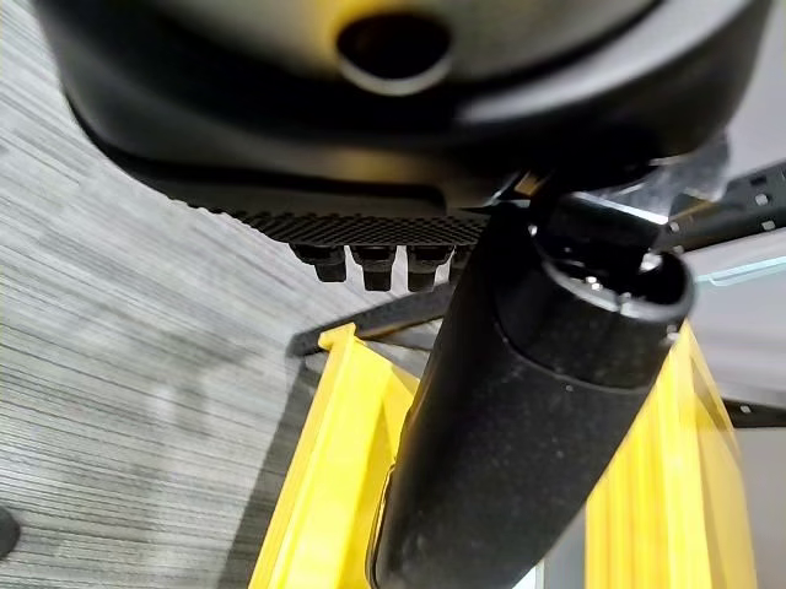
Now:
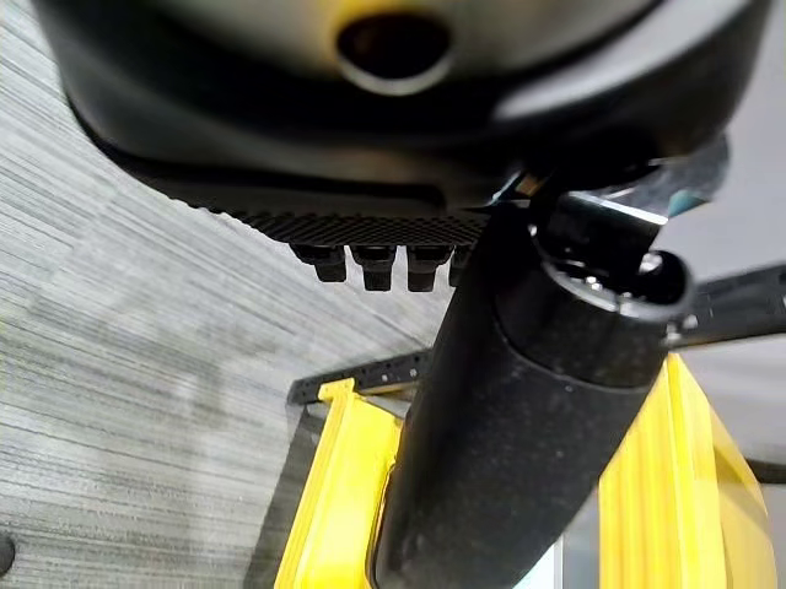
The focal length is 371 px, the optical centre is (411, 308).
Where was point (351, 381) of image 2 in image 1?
[352, 325]
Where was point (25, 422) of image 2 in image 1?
[29, 350]
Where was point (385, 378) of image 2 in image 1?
[386, 320]
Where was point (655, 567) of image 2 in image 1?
[639, 442]
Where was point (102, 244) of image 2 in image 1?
[107, 185]
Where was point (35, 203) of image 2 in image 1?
[42, 139]
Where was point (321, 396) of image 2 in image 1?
[320, 344]
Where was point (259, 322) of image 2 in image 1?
[260, 274]
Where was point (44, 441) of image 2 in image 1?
[48, 369]
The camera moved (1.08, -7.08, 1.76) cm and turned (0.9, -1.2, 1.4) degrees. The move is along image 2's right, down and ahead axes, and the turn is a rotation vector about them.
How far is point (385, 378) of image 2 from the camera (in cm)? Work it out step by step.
Same point in image 1: (386, 320)
Lens distortion: small
Corrected for the turn = (386, 320) rotated by (-0.9, 1.2, -1.4) degrees = (394, 326)
Disparity in y = 326 - 378 = -52 px
Pixels from centre = 326 - 308 = 18 px
Depth = (focal length * move down - pixels from centre * move ahead) / disparity = (371 * (-7.08) - 18 * 1.76) / (-52) = (-2626.68 - 31.68) / (-52) = -2658.36 / (-52) = 51.1 cm
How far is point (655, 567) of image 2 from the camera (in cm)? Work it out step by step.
Same point in image 1: (639, 442)
Lens distortion: small
Corrected for the turn = (639, 442) rotated by (-0.9, 1.2, -1.4) degrees = (655, 445)
Disparity in y = 445 - 567 = -122 px
Pixels from centre = 445 - 308 = 137 px
Depth = (focal length * move down - pixels from centre * move ahead) / disparity = (371 * (-7.08) - 137 * 1.76) / (-122) = (-2626.68 - 241.12) / (-122) = -2867.8 / (-122) = 23.5 cm
